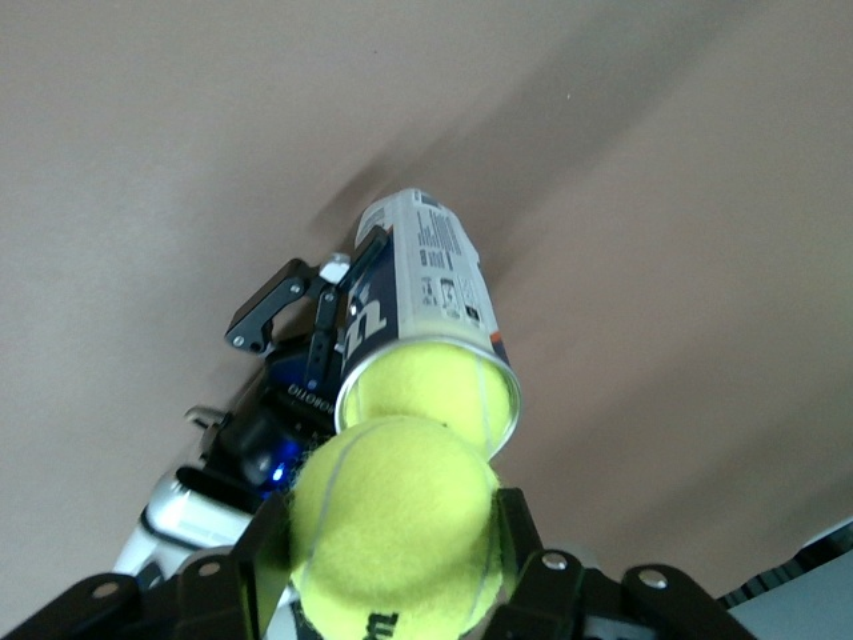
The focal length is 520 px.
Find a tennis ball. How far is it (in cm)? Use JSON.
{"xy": [395, 539], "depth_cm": 12.8}
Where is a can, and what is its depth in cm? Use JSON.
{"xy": [421, 294], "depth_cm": 21.9}
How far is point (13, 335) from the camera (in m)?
0.399
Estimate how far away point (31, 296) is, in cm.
38.4
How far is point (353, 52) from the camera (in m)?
0.322
